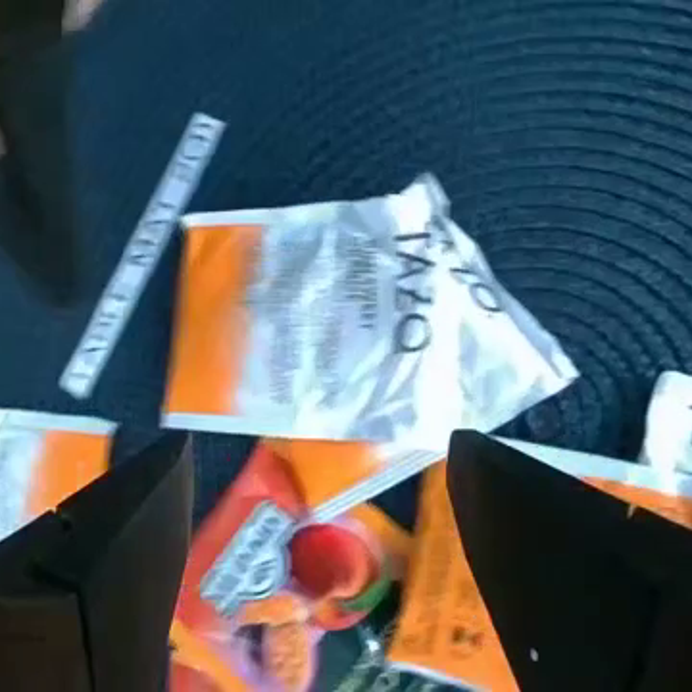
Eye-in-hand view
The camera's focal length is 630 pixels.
Printing this photo line by line beginning at the top, would the thin white strip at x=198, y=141 start printing later than the white Tazo sachet at x=352, y=333? no
Drag the thin white strip horizontally toward the nearest side edge of the frame. Which of its sides is at the back, right or left? right
If you walked around to the far side and faced the camera, would the white Tazo sachet at x=352, y=333 be on your right or left relative to the thin white strip? left
With scissors working up from the picture's bottom, which of the white Tazo sachet at x=352, y=333 or the thin white strip do they reach first? the white Tazo sachet
